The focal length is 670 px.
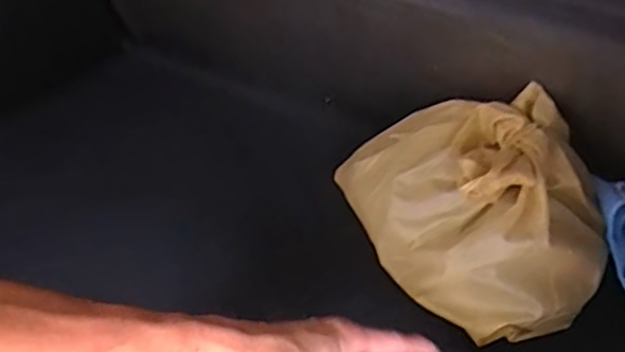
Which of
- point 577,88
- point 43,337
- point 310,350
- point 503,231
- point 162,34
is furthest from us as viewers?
point 162,34

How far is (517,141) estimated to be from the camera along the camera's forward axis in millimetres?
655

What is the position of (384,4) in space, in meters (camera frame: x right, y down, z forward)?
(0.071, -0.175, 0.721)

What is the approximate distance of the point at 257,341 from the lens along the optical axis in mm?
426

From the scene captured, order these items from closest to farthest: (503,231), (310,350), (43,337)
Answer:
(43,337)
(310,350)
(503,231)

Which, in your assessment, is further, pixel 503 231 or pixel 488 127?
pixel 488 127

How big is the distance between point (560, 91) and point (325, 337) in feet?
1.23

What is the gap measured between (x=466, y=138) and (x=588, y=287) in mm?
174

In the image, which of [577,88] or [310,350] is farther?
[577,88]

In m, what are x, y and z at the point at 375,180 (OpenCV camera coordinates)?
(0.062, 0.006, 0.699)

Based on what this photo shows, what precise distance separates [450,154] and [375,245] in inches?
4.48

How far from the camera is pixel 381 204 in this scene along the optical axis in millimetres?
678

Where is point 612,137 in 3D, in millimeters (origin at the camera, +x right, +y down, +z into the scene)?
(285, -35, 686)

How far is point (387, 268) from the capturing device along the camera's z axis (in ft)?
2.22

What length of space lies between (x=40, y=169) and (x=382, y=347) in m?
0.65

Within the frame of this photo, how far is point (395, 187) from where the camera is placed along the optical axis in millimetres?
662

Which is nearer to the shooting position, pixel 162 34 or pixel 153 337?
pixel 153 337

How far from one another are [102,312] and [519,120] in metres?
0.44

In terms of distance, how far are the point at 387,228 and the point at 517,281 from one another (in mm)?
130

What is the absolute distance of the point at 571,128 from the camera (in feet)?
2.28

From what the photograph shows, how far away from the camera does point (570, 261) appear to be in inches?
24.09

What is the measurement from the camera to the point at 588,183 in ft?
2.32

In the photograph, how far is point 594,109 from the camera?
2.232 ft
